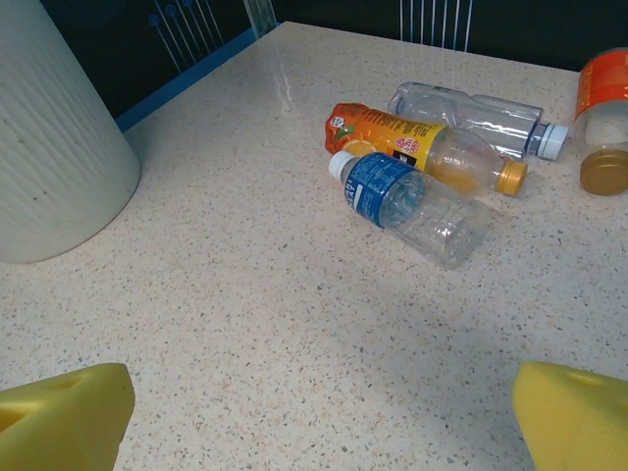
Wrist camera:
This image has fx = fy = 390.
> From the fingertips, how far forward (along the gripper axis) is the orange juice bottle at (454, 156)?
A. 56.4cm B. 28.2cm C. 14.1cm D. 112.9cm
B
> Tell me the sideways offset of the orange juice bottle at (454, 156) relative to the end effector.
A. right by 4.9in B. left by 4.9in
A
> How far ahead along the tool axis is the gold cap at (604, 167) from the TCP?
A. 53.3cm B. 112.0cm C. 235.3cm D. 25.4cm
D
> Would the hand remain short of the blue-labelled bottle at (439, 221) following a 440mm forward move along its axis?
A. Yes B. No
B
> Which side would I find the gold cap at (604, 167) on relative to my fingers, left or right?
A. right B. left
A
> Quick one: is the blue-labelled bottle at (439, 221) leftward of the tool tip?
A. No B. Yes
A
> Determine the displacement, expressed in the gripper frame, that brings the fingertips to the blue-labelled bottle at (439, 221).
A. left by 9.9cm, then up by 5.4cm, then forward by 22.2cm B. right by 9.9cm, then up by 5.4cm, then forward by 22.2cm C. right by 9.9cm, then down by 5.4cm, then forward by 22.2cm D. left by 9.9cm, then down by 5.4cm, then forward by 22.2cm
C
